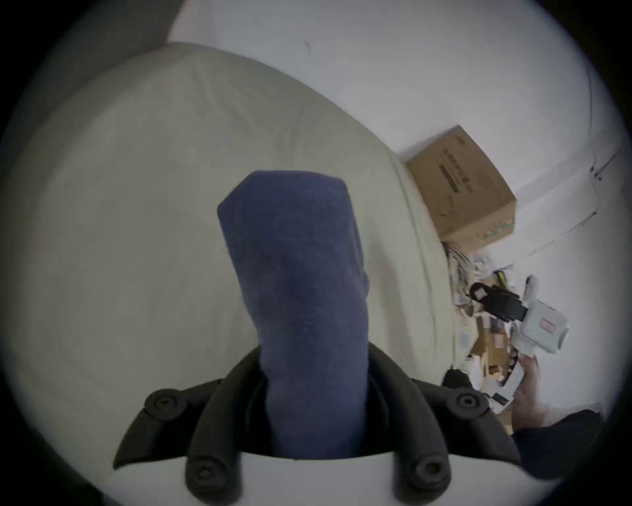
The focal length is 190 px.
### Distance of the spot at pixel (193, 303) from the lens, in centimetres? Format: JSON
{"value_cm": 14.4}

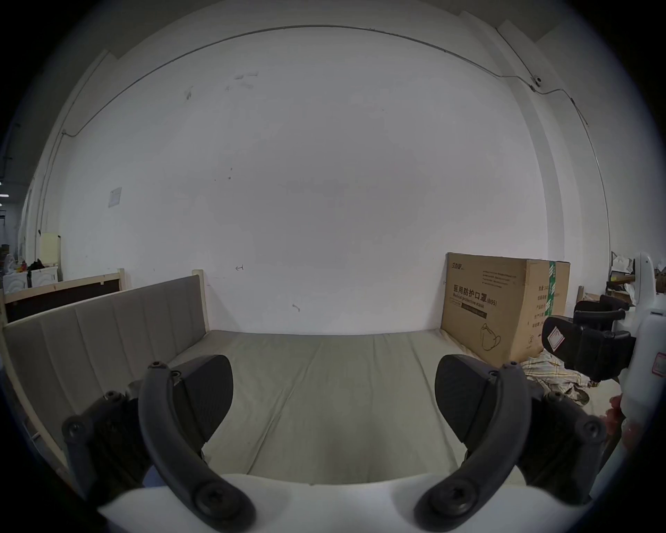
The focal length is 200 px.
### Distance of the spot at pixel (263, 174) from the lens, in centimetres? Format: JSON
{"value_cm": 103.3}

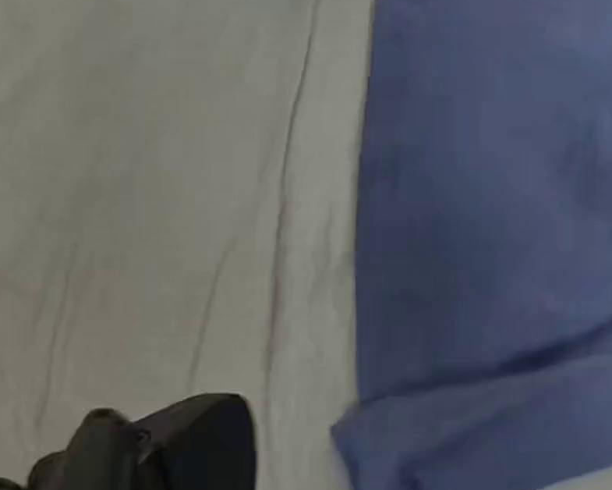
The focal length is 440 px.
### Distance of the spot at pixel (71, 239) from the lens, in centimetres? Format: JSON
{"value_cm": 23.1}

